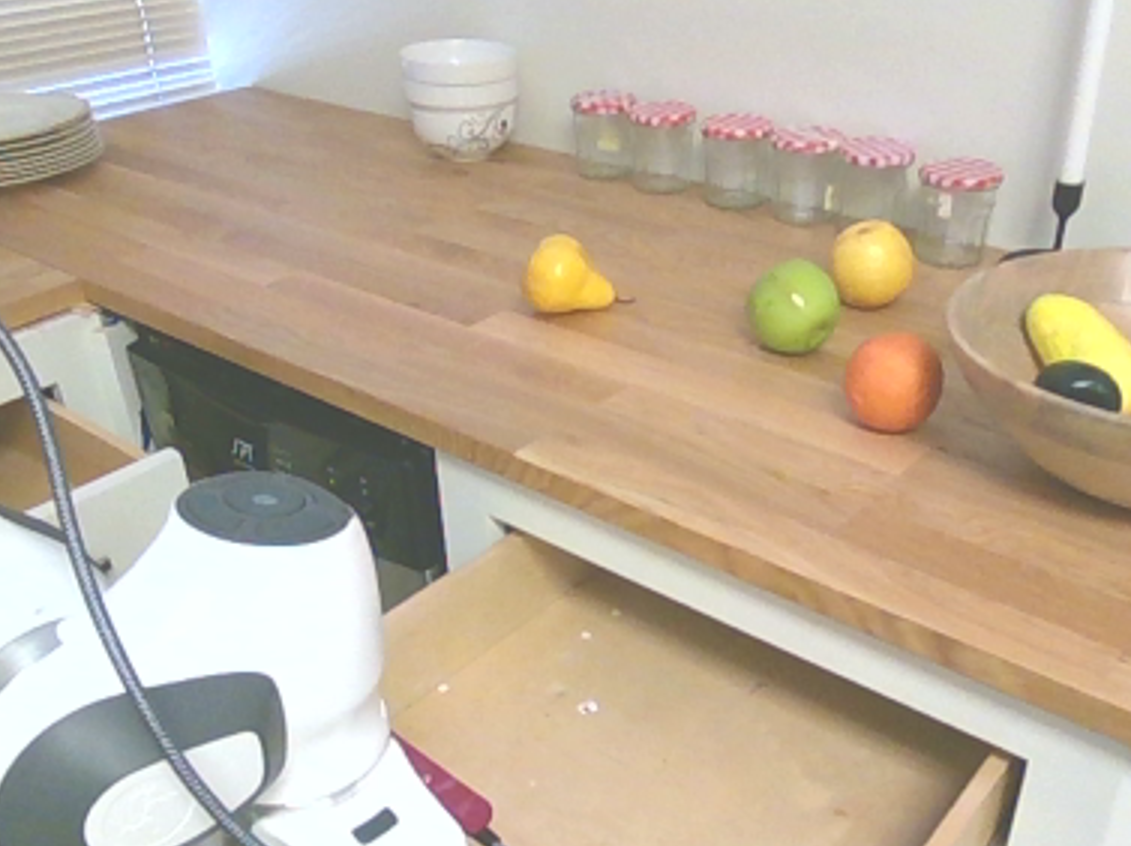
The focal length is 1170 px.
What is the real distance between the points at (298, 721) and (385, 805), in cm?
7.0
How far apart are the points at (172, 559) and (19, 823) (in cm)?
10.6
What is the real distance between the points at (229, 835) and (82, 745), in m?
0.132
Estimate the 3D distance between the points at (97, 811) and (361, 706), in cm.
12.1
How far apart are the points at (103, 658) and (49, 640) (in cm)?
2.6
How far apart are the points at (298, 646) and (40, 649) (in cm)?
9.3
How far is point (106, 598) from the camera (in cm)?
44.2
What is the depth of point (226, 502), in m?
0.463
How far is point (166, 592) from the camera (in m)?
0.439
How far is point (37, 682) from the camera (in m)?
0.419
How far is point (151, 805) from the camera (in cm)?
42.8
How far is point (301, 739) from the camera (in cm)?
48.9
